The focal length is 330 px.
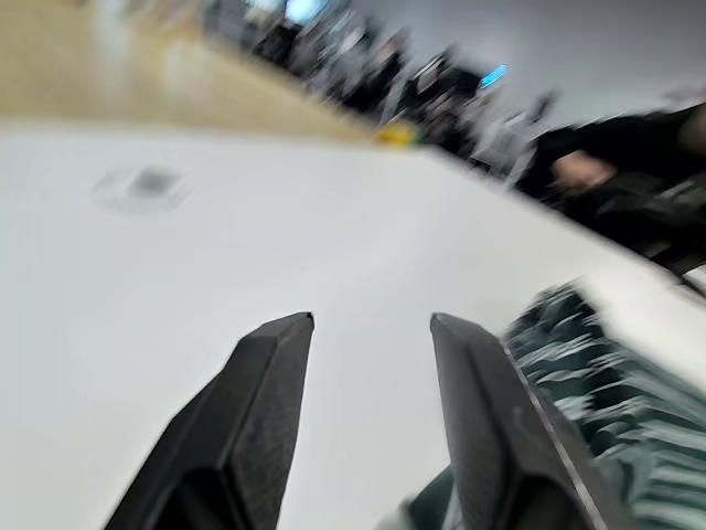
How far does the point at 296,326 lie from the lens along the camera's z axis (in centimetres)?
8.4

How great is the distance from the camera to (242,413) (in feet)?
0.190

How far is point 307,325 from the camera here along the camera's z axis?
0.307 feet

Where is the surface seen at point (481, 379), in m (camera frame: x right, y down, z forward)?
(0.023, 0.018, 0.063)

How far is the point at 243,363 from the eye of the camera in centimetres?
6.8

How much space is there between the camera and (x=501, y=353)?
0.229 ft

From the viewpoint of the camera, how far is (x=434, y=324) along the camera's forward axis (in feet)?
0.299

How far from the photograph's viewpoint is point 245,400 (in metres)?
0.060

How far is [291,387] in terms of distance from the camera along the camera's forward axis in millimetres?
80

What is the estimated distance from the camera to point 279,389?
72 millimetres
